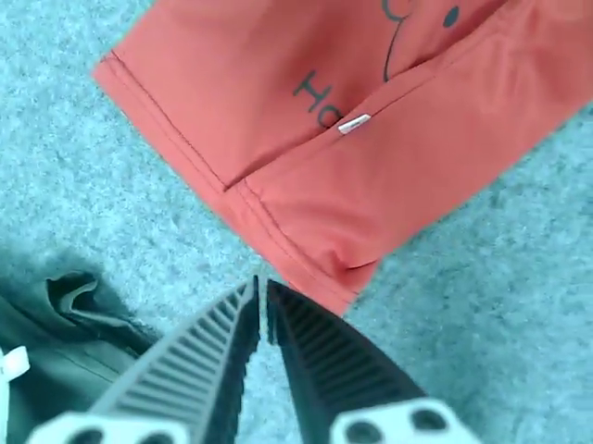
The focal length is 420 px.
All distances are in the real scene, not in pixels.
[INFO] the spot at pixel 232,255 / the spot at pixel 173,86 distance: 10 cm
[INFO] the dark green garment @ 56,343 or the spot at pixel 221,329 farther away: the dark green garment @ 56,343
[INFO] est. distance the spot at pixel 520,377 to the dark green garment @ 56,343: 27 cm
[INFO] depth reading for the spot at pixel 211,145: 23 cm
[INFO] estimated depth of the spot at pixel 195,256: 24 cm
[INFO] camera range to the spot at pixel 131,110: 23 cm
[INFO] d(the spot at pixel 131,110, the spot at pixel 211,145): 5 cm
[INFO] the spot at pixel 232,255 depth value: 24 cm
